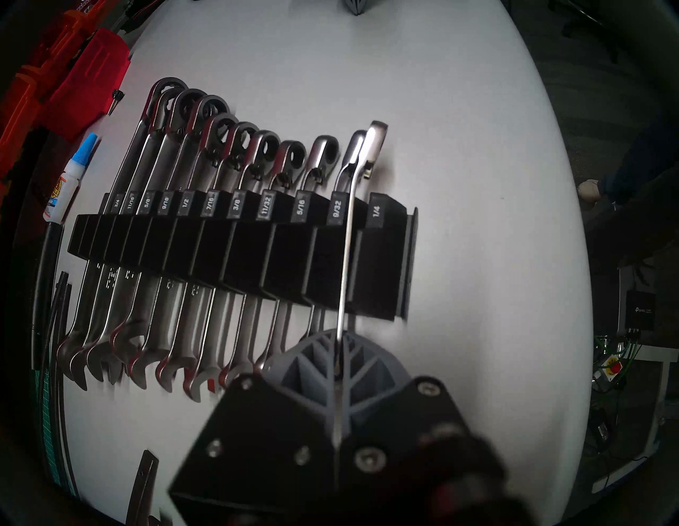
What's the distance from my viewpoint to the black case at (235, 254)?
1) 7.9cm
2) 12.3cm
3) 19.0cm
2
What's the z-distance of the point at (510, 356) from the camera?
1) 76.2cm
2) 20.8cm
3) 10.9cm
4) 39.8cm
3
In the actual world, the black case at (235, 254) is how far from the short thin wrench at (349, 234)?
1) 8.1cm
2) 5.6cm
2
From the viewpoint of this shot, is the point at (246, 134) under 10cm away?
1) Yes
2) No
2
depth of the short thin wrench at (349, 234)
1) 11.4cm
2) 6.8cm
1
